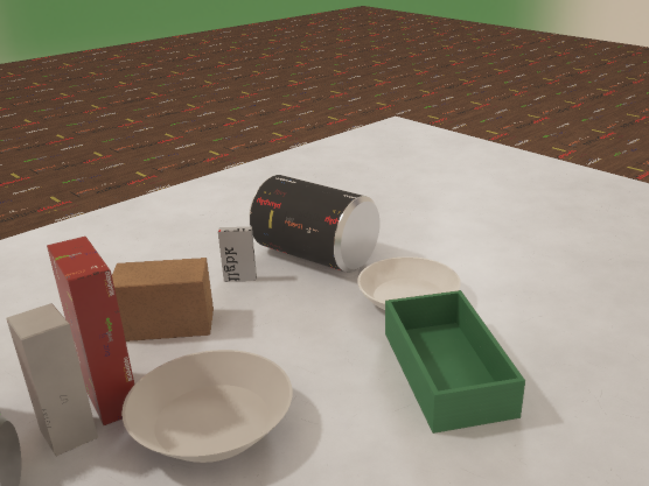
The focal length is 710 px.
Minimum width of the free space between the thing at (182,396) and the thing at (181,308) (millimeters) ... 59
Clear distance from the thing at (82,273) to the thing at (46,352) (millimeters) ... 7
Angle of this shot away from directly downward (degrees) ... 64
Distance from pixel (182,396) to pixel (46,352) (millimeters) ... 106
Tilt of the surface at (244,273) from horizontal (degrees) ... 90
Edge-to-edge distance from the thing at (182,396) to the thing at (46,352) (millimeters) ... 20
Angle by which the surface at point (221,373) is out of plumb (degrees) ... 41
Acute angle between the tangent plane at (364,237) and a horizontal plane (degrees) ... 90
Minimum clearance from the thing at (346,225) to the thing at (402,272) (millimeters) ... 19
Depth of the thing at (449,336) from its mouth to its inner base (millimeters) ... 29
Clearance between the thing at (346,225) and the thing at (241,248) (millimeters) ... 27
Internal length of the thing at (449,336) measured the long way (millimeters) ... 118
